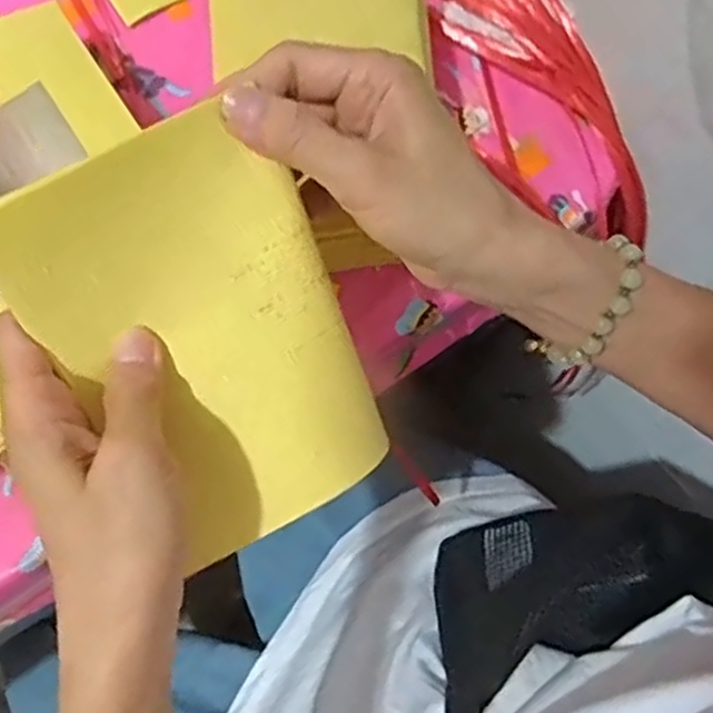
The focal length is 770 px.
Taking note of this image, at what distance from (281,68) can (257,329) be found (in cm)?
9.8

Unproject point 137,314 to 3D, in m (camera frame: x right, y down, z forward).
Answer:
(-0.083, -0.016, 0.288)

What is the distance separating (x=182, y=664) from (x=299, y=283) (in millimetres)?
390

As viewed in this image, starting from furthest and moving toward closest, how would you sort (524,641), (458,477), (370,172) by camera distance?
(458,477) > (524,641) > (370,172)

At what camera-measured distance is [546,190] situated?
48.5 centimetres

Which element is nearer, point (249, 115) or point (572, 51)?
point (249, 115)

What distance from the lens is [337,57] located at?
29.0 centimetres

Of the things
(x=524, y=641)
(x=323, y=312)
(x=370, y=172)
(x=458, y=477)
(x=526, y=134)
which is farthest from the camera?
(x=458, y=477)

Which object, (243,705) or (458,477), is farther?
(458,477)

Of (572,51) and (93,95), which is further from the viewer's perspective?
(572,51)

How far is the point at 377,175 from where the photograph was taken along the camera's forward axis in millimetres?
276

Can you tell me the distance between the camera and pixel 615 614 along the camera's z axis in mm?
428

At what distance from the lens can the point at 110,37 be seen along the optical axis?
50.6 centimetres

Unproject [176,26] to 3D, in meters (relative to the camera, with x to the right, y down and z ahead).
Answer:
(-0.118, -0.216, 0.506)

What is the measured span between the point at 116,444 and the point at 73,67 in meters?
0.284

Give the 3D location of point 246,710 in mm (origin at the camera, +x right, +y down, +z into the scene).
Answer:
(-77, 247, 530)

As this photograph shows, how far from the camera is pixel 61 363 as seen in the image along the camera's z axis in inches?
10.95

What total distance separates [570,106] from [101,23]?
30.8 cm

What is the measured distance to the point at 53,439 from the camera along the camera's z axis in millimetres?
252

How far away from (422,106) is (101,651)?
0.220 meters

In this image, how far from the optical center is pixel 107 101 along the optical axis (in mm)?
434

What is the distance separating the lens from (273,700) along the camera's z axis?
525 millimetres

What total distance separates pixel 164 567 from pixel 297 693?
1.037 feet
